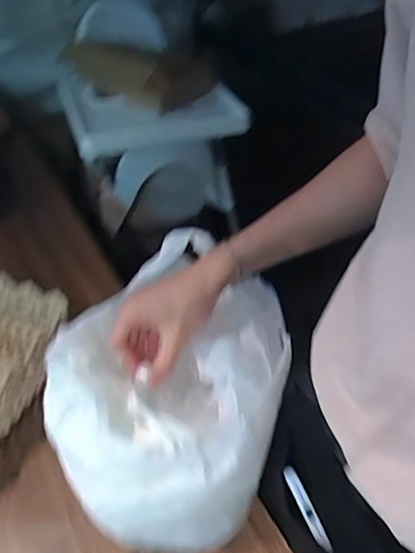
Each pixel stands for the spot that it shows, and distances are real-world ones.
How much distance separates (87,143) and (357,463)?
3.068 ft

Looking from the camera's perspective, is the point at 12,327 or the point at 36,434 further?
the point at 12,327

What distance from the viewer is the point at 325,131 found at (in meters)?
1.94

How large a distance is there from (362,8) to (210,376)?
1.96 meters

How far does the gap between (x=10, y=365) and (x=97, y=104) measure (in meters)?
0.67

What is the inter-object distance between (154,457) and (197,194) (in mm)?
1013

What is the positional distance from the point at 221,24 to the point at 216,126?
2.366 feet

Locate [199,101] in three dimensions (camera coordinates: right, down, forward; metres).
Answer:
(-0.020, -0.454, 1.203)

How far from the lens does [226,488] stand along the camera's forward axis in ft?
1.38

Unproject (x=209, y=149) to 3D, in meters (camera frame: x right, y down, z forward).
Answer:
(0.006, -0.330, 1.200)

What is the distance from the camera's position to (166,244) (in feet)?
1.71

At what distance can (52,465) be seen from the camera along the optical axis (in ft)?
1.88

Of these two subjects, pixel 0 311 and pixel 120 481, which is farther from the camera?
pixel 0 311

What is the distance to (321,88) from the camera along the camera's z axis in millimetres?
1879

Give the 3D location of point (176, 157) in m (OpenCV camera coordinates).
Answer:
(-0.074, -0.293, 1.142)

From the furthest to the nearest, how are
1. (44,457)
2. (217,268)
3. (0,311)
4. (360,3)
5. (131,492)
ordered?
1. (360,3)
2. (0,311)
3. (44,457)
4. (217,268)
5. (131,492)

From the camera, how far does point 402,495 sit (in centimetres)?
25.3

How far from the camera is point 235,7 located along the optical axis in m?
1.64

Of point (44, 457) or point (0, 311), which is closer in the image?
point (44, 457)

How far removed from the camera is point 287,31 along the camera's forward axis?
1.76m

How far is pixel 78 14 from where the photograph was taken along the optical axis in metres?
1.37

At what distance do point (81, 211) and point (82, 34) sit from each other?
516 millimetres

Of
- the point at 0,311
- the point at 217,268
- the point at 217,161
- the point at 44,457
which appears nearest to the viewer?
the point at 217,268
